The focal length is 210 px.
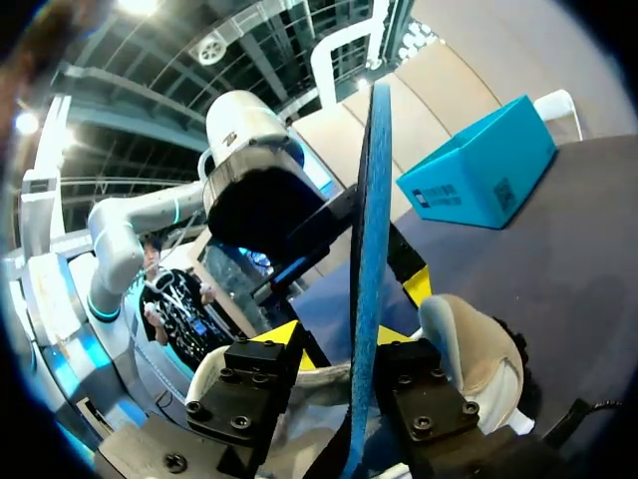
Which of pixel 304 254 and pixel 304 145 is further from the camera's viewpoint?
pixel 304 145

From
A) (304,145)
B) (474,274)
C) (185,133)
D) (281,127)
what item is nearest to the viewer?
(281,127)

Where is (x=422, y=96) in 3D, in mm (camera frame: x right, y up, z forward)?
(1024, 1719, 1813)

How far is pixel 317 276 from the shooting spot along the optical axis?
7.531 feet

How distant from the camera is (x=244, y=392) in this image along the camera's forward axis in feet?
0.19

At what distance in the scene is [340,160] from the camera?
6.089ft

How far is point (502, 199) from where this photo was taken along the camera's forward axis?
24.2 cm

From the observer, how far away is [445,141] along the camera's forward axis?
1.93 m

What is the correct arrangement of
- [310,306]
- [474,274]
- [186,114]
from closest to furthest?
1. [474,274]
2. [310,306]
3. [186,114]

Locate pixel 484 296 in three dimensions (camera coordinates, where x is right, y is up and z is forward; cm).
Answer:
(17.4, -5.9, 19.0)

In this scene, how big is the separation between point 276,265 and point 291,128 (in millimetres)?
1952

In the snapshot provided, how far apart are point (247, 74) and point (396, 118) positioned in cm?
353.0

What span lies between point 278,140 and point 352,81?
605.7cm

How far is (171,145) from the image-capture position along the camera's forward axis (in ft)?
10.37

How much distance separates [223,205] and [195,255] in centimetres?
290.7

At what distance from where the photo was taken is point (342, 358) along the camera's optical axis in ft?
0.96

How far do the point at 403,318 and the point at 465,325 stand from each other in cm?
22.5

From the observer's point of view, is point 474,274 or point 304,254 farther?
point 474,274

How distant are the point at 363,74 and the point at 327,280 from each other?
19.569 feet

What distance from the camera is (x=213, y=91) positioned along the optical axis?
2.92 metres

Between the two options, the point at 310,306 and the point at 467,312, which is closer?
the point at 467,312

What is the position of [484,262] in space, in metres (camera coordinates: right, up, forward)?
(0.208, -0.024, 0.234)

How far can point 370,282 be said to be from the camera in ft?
0.22
